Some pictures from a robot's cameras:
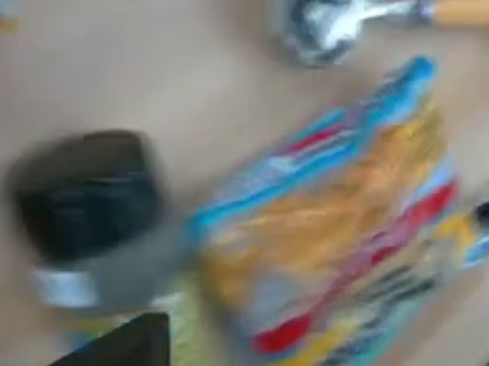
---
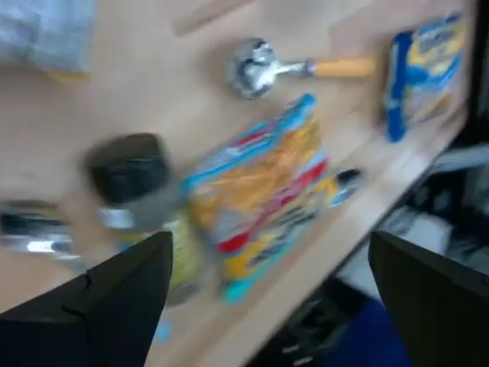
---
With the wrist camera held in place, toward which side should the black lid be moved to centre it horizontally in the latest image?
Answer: right
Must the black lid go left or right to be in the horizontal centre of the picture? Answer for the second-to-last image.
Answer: right
